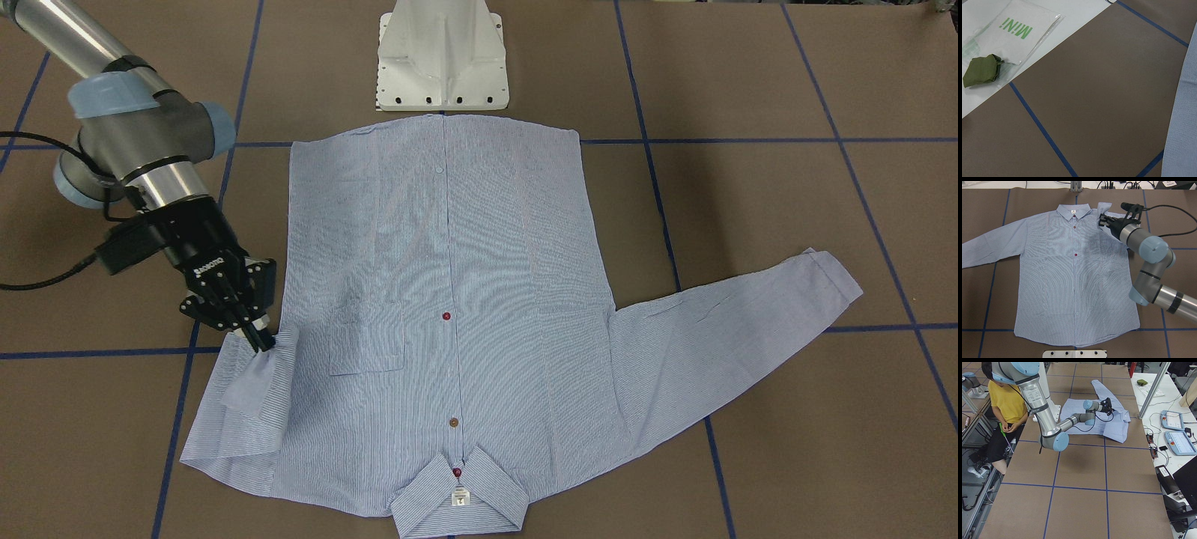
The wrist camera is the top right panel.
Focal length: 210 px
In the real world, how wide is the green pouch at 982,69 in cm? 12.6 centimeters
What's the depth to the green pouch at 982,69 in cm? 70.8 centimeters
